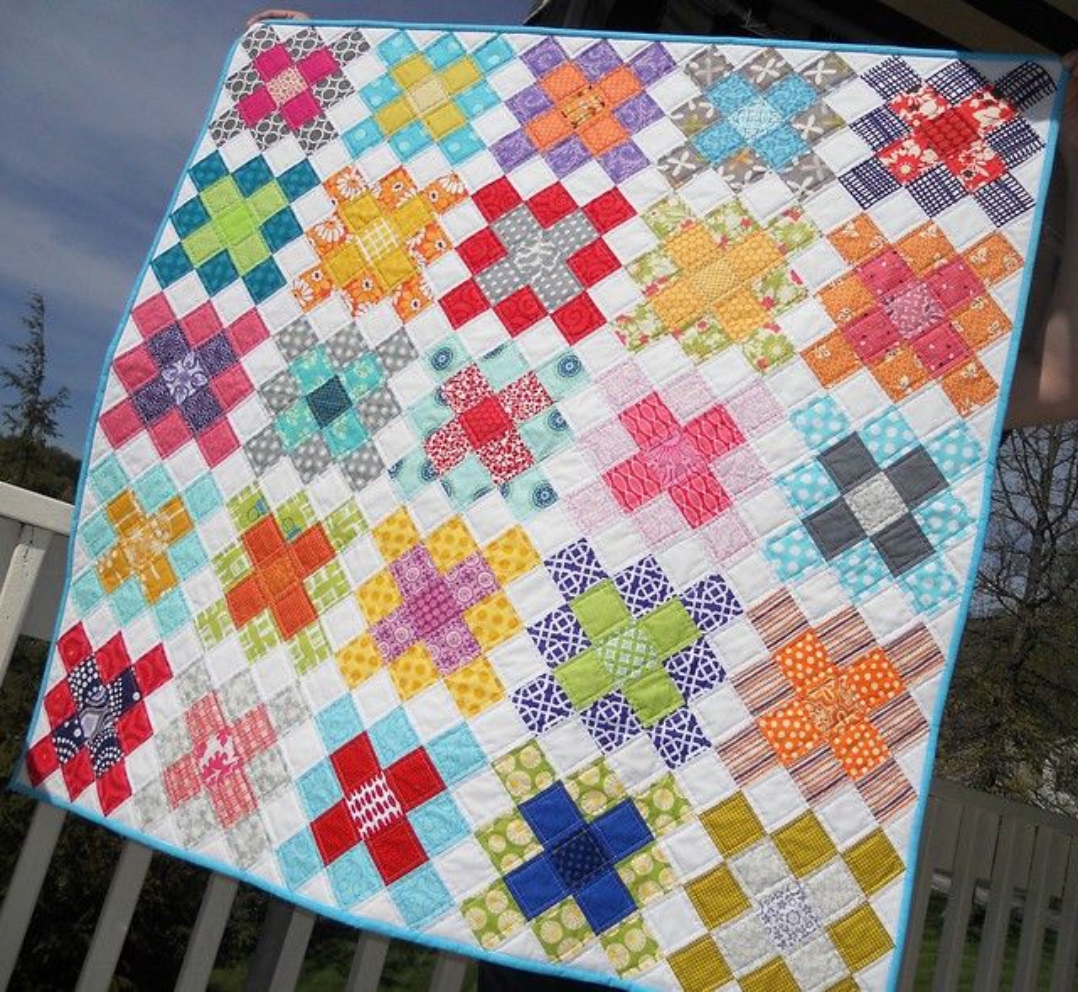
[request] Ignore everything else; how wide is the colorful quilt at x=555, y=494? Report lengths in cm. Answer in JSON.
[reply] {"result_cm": 115.0}
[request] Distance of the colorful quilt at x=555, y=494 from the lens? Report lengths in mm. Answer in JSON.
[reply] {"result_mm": 1718}
